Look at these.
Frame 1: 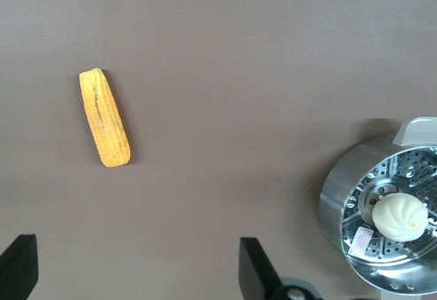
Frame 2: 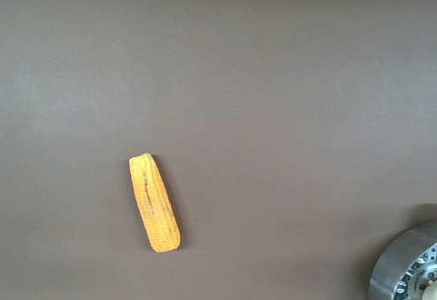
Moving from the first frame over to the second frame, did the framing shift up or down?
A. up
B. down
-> A
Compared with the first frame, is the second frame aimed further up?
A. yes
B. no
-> A
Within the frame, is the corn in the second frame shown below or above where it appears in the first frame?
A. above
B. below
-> B
